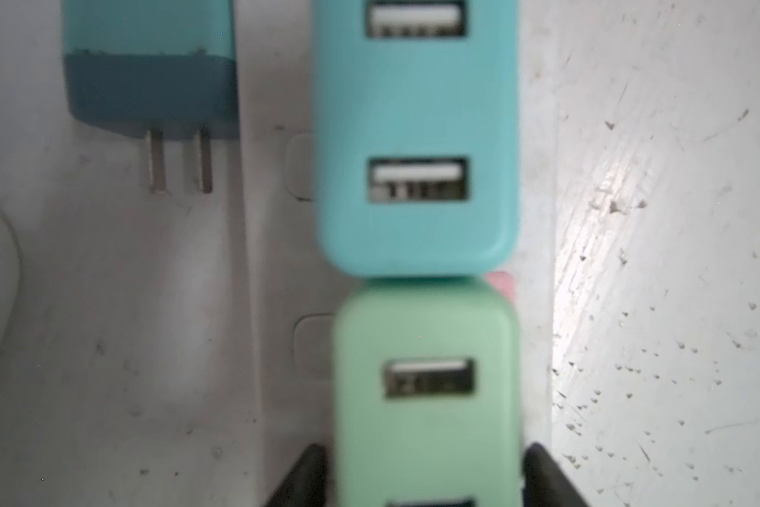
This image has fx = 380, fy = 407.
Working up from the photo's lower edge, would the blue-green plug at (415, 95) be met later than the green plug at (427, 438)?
Yes.
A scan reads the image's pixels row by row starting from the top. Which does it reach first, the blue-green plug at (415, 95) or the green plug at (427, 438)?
The blue-green plug.
